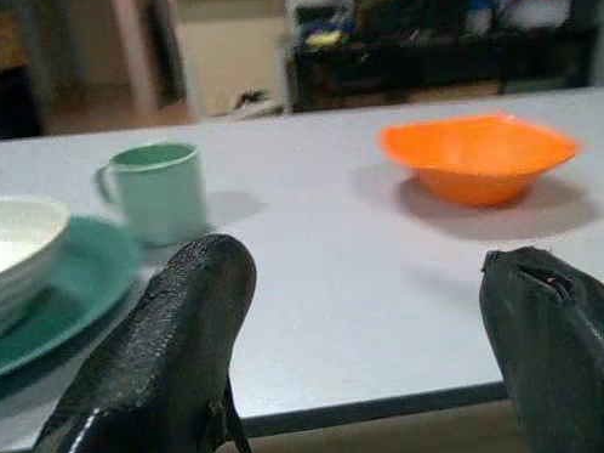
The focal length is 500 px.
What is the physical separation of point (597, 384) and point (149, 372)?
56 mm

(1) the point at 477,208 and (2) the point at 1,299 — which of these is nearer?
(2) the point at 1,299

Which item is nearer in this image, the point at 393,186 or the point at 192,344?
the point at 192,344

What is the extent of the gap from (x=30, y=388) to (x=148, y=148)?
255 millimetres

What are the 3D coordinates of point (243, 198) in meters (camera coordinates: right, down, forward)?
(-0.064, -0.030, 0.547)

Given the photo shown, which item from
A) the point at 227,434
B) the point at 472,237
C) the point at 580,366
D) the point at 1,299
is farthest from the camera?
the point at 472,237

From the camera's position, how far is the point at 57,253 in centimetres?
34.0

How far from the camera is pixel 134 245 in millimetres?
391

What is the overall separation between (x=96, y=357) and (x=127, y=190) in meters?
0.376

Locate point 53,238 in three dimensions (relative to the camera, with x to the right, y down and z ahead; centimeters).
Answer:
(-15.6, 0.8, 32.2)

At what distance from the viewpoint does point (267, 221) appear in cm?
49.1

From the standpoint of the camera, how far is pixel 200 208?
18.41 inches

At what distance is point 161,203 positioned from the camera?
16.93 inches

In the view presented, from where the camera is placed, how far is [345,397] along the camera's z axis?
277 millimetres

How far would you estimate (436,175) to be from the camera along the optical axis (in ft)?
1.490

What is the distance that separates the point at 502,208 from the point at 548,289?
1.416 ft

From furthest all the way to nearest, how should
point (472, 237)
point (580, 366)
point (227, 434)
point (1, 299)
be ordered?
point (472, 237) > point (1, 299) > point (227, 434) > point (580, 366)

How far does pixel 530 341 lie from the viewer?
0.256 feet

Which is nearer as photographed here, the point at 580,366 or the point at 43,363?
the point at 580,366

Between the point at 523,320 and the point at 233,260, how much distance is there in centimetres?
5.1

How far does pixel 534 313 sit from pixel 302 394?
0.225m

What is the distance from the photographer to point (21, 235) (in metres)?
0.370

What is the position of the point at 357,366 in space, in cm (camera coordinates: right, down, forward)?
(3.3, 8.4, 30.0)
